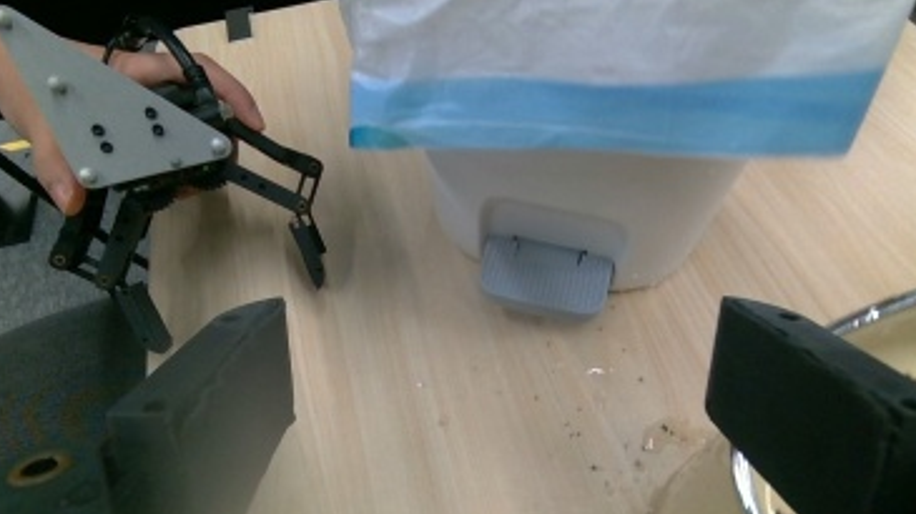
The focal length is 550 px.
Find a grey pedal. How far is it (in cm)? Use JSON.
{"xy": [548, 277], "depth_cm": 28.9}
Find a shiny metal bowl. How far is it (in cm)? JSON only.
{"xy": [912, 319], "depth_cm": 16.4}
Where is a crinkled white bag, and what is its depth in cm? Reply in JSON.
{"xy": [621, 56], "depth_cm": 14.2}
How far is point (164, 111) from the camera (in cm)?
23.3
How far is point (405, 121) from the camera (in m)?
0.174
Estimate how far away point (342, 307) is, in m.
0.319
